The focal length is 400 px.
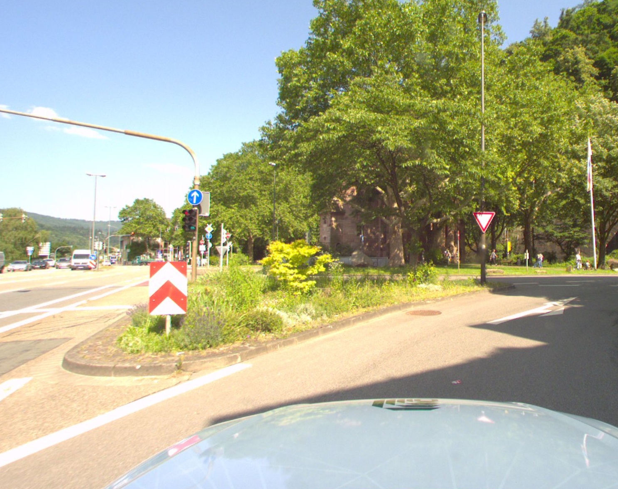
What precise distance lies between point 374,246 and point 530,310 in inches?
1671

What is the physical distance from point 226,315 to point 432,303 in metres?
5.71

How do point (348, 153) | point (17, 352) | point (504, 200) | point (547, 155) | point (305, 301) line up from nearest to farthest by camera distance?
1. point (17, 352)
2. point (305, 301)
3. point (348, 153)
4. point (547, 155)
5. point (504, 200)

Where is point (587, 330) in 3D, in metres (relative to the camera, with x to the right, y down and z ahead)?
(4.99, 1.53, 6.31)

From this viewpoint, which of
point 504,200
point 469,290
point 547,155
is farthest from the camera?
point 504,200

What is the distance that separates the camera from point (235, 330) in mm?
6835

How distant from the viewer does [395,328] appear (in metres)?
7.53

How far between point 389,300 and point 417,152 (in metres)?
3.85

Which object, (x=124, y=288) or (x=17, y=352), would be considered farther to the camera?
(x=124, y=288)

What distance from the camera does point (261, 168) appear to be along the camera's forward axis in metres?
75.0

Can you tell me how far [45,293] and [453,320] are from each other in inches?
657

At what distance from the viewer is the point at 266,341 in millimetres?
6537

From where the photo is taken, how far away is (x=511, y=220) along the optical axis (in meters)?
63.5

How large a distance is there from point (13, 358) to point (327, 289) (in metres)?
7.14

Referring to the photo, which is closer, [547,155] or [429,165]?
[429,165]

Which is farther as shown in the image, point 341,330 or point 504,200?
point 504,200

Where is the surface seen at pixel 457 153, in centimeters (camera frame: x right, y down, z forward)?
(432, -259, 1101)

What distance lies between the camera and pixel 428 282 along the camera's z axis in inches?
507

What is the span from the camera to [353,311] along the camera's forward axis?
8619mm

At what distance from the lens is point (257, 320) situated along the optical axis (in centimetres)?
724

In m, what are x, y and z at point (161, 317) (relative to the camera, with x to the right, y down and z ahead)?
(-2.50, 1.29, 7.99)

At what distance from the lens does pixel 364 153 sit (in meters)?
10.7

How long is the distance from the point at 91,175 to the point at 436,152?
151ft
